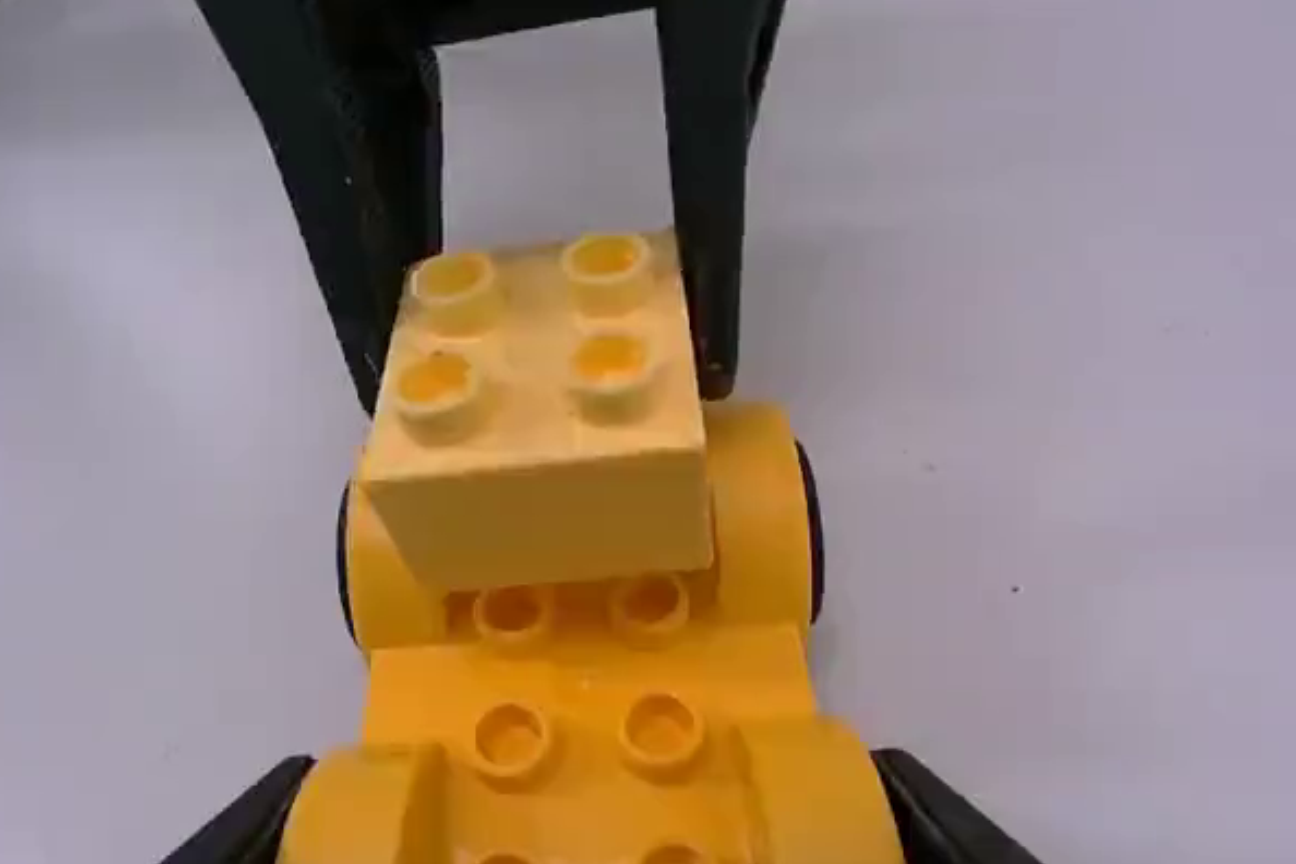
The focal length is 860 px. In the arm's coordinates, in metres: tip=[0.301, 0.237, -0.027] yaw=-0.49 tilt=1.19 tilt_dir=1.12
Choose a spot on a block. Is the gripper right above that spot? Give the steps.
Block: at (533, 452)
Spot straight below the gripper: (606, 803)
Error right in the image ≈ -0.003 m
Error up in the image ≈ 0.019 m
Image right, in the arm's axes = (cos(yaw), sin(yaw)) = (cos(-0.49), sin(-0.49)) = (0.882, -0.471)
Image up, in the arm's axes = (-sin(yaw), cos(yaw)) = (0.471, 0.882)
Move = error right · image right + error up · image up = -0.003 · (0.882, -0.471) + 0.019 · (0.471, 0.882) = (0.006, 0.018) m
New position = tip + move = (0.301, 0.237) + (0.006, 0.018) = (0.307, 0.255) m
Length of the move = √(0.006² + 0.018²) = 0.019 m
Lined up (within 0.02 m)? 0.019 < 0.02, so yes
